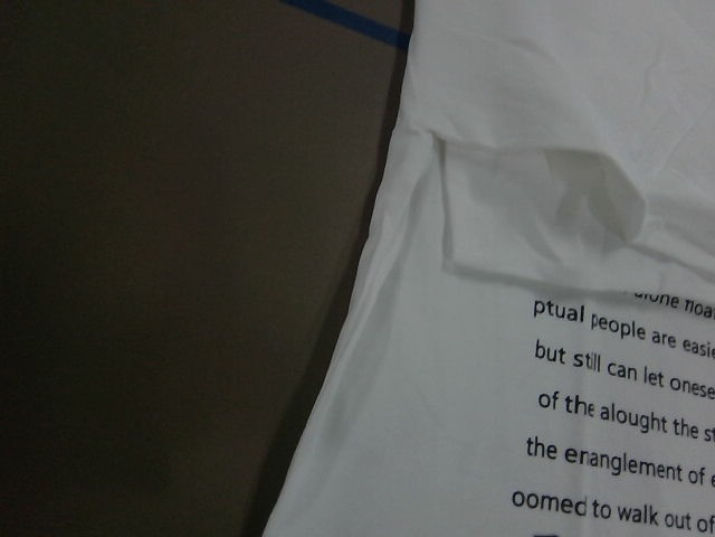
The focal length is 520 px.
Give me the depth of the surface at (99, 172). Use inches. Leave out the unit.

7.8

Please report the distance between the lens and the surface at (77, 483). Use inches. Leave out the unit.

7.0

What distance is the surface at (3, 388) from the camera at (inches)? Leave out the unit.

6.9

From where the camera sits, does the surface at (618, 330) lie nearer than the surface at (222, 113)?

No

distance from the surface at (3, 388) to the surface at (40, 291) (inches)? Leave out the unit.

1.4

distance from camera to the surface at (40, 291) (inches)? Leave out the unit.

7.3

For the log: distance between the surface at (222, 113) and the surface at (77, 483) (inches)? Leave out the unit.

5.9

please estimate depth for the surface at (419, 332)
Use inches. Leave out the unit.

8.6

